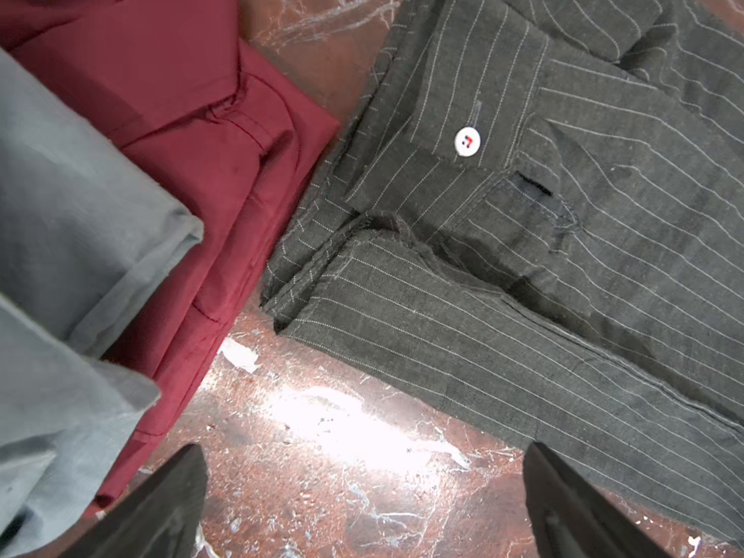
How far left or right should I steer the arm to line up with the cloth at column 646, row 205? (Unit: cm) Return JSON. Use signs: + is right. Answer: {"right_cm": 15.6}
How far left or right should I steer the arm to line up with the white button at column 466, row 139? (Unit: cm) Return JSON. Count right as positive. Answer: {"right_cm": 4.7}
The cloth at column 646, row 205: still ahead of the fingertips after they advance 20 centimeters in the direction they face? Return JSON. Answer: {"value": false}
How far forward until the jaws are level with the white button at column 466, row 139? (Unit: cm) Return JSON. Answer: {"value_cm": 9.8}
